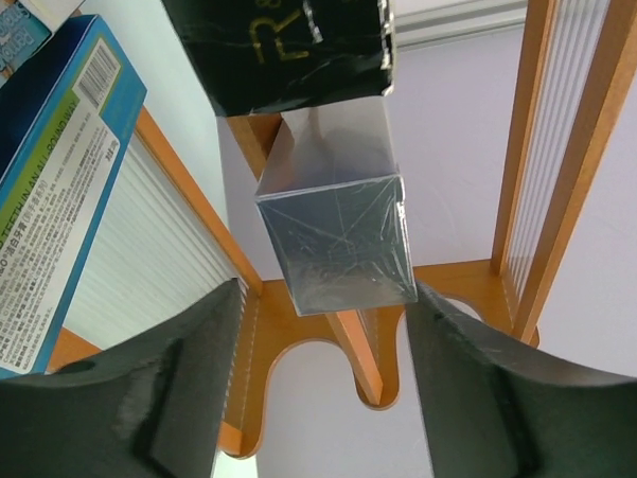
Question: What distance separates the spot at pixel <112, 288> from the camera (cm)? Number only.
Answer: 26.6

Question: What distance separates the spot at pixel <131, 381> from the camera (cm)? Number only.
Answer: 6.8

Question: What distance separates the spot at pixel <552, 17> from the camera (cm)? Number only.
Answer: 21.7

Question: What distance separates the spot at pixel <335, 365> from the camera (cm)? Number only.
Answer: 53.2

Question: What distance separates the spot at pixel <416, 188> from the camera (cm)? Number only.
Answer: 50.5

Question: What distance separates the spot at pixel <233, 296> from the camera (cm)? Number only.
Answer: 14.0

